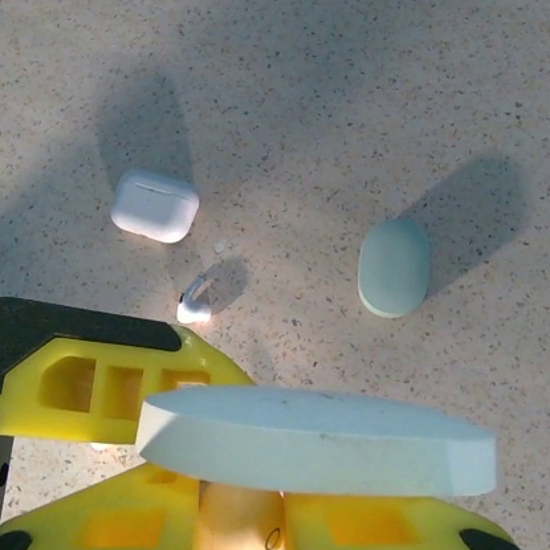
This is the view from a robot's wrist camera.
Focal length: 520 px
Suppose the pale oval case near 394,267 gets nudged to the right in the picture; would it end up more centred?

No

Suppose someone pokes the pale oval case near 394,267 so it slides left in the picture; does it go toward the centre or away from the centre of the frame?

Toward the centre

